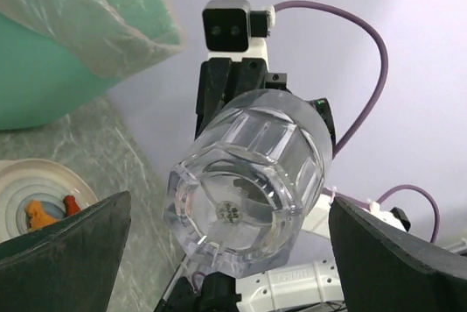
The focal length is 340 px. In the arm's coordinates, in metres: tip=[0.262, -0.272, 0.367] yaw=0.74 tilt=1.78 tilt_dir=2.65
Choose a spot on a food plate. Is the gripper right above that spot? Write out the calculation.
Food plate: at (7, 184)
Spot straight below the gripper: (228, 201)
Gap right in the image ≈ -0.040 m
Gap up in the image ≈ 0.245 m
Image right, in the arm's axes = (cos(yaw), sin(yaw)) = (cos(0.74), sin(0.74)) = (0.738, 0.674)
Image up, in the arm's axes = (-sin(yaw), cos(yaw)) = (-0.674, 0.738)
Move = gap right × image right + gap up × image up = -0.040 × (0.738, 0.674) + 0.245 × (-0.674, 0.738) = (-0.195, 0.154) m
New position = tip + move = (0.262, -0.272) + (-0.195, 0.154) = (0.067, -0.118) m
Distance to move = √((-0.195)² + 0.154²) = 0.248 m
Lined up (within 0.02 m)? 0.248 ≥ 0.02, so no
